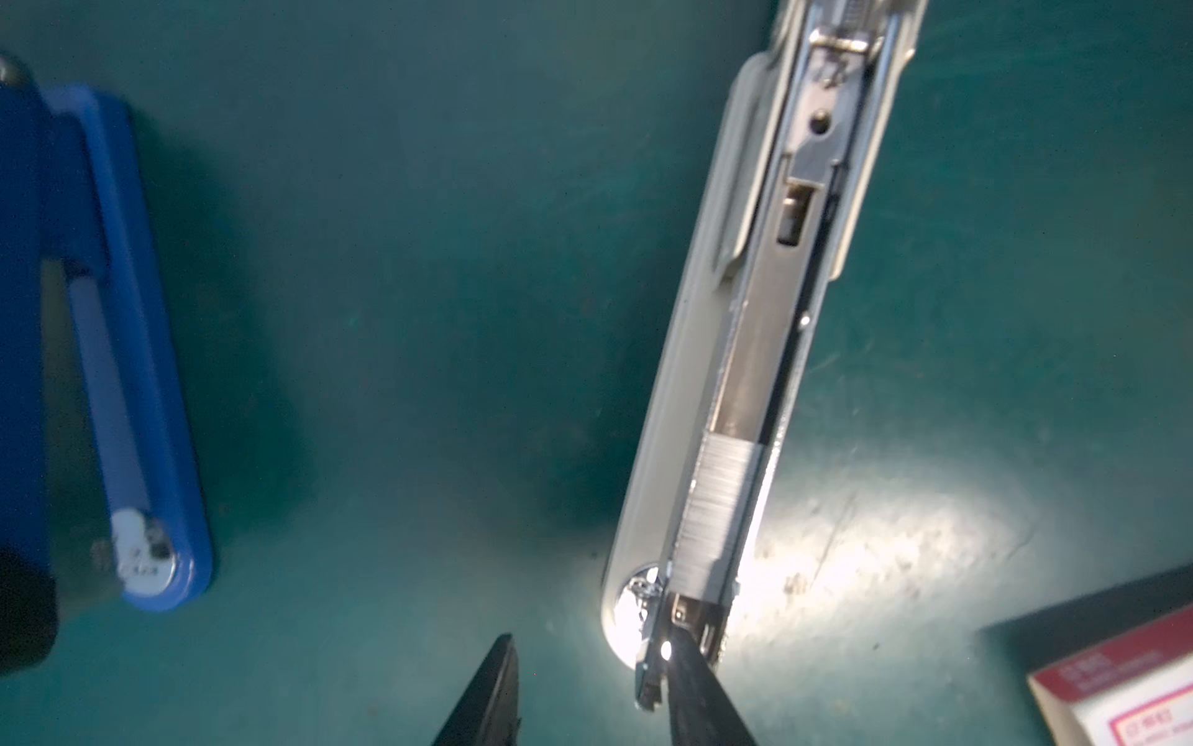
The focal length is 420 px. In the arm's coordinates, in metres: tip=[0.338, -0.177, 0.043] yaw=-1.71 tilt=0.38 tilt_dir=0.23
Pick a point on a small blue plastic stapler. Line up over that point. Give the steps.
Small blue plastic stapler: pixel (129, 387)
Going straight down, the gripper lands at: (600, 565)
Error right in the image ≈ -0.149 m
Error up in the image ≈ 0.049 m
Image right, in the arm's axes = (cos(yaw), sin(yaw)) = (cos(-1.71), sin(-1.71)) = (-0.139, -0.990)
Image up, in the arm's axes = (-sin(yaw), cos(yaw)) = (0.990, -0.139)
Move = error right · image right + error up · image up = -0.149 · (-0.139, -0.990) + 0.049 · (0.990, -0.139) = (0.069, 0.141) m
Target = tip + move = (0.338, -0.177) + (0.069, 0.141) = (0.407, -0.036) m
Distance to move = √(0.069² + 0.141²) = 0.157 m
Lined up already (within 0.02 m)? 0.157 ≥ 0.02, so no
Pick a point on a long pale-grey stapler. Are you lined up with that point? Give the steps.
Long pale-grey stapler: pixel (671, 400)
Going straight down, the gripper lands at: (600, 565)
Error right in the image ≈ 0.020 m
Error up in the image ≈ 0.047 m
Image right, in the arm's axes = (cos(yaw), sin(yaw)) = (cos(-1.71), sin(-1.71)) = (-0.139, -0.990)
Image up, in the arm's axes = (-sin(yaw), cos(yaw)) = (0.990, -0.139)
Move = error right · image right + error up · image up = 0.020 · (-0.139, -0.990) + 0.047 · (0.990, -0.139) = (0.044, -0.026) m
Target = tip + move = (0.338, -0.177) + (0.044, -0.026) = (0.382, -0.203) m
Distance to move = √(0.044² + (-0.026)²) = 0.051 m
Lined up (within 0.02 m)? 0.051 ≥ 0.02, so no
